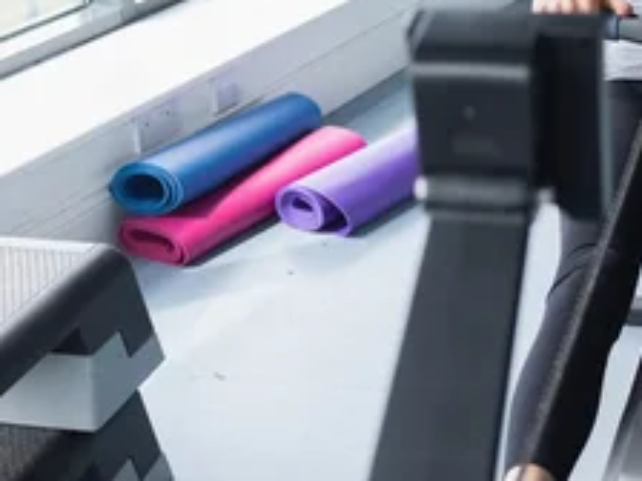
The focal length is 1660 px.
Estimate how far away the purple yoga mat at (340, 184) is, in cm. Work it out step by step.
Endpoints: (281, 223), (417, 151)
Physical size ≈ 34.4 cm
Size in pixels = √((417 - 281)² + (223 - 151)²) = 154 px
Distance from the camera = focal length × physical size / size in pixels = 1660 × 34.4 / 154 = 370.8 cm
